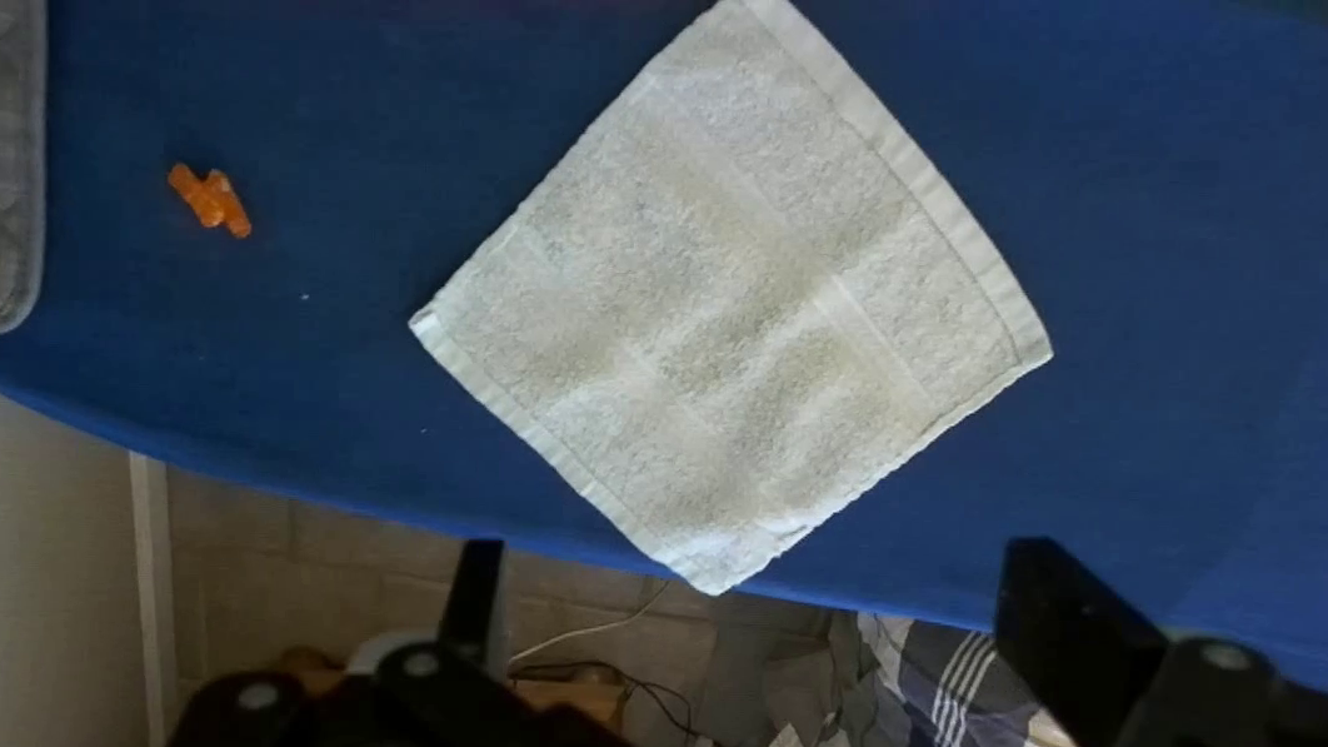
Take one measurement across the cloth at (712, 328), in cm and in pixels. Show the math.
True size ~ 23.2 cm
Endpoints: (553, 466), (919, 149)
Size in pixels = sqrt((919 - 553)**2 + (466 - 149)**2) = 484 px
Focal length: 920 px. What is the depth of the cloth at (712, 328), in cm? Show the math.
Depth = focal length * true size / size in pixels = 920 * 23.2 / 484 = 44.1 cm
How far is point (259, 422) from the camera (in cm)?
47.2
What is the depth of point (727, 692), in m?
1.616
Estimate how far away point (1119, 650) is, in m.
0.126
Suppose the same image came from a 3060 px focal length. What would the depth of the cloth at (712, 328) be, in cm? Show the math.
Depth = focal length * true size / size in pixels = 3060 * 23.2 / 484 = 146.7 cm
